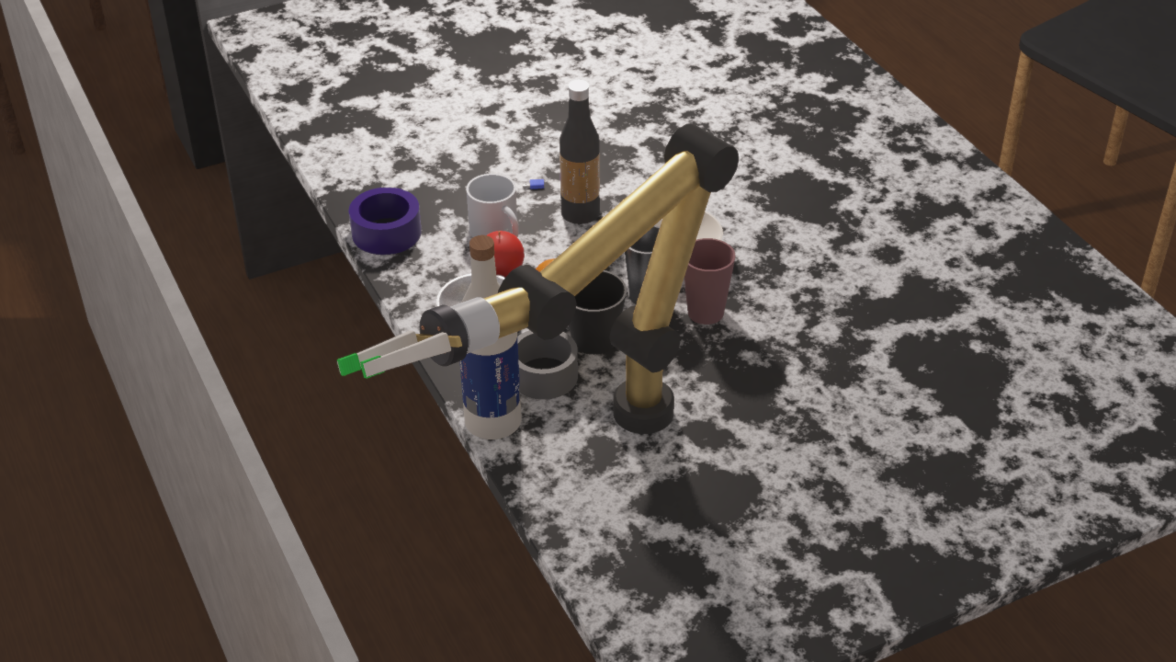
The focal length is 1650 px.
Query: Roughly how far is the bottle at column 491, row 363 from the cup at column 708, row 279 in the actual scene? A rough figure will do. Answer in a sentence.
Result: From the bottle at column 491, row 363 to the cup at column 708, row 279 it is 0.4 meters.
Query: Let me know the depth of the cup at column 708, row 279. A rough figure will do. Answer in a sentence.
Result: Seen from the camera, the cup at column 708, row 279 lies at a depth of 2.3 meters.
Query: Camera-to-bottle at column 491, row 363 range? A rough figure will do. Answer in a sentence.
Result: Relative to the camera, the bottle at column 491, row 363 sits at a depth of 2.1 meters.
Query: distance from camera to the point at column 653, row 193? A rough figure will do. Answer in a sentence.
Result: The depth of the point at column 653, row 193 is 1.9 meters.
Query: The point at column 558, row 257 or the point at column 446, row 482: which one is farther away from the camera? Answer in a sentence.
Result: As for the point at column 558, row 257 and the point at column 446, row 482, the farther away is the point at column 446, row 482.
Query: how far is the point at column 446, row 482 from the point at column 175, row 441 in real life
A rough figure will do. Answer in a sentence.
Result: The point at column 446, row 482 lies at a distance from the point at column 175, row 441 of about 0.7 meters.
Query: Distance of the point at column 443, row 287 from the lens? A rough figure will do. Answer in a sentence.
Result: From the lens, the point at column 443, row 287 is about 2.4 meters away.
Query: From the camera's point of view, which is nearer: the point at column 322, row 236 or the point at column 489, row 182? Answer in a sentence.
Result: Comparing how far the point at column 322, row 236 and the point at column 489, row 182 are from the camera, the nearer is the point at column 489, row 182.
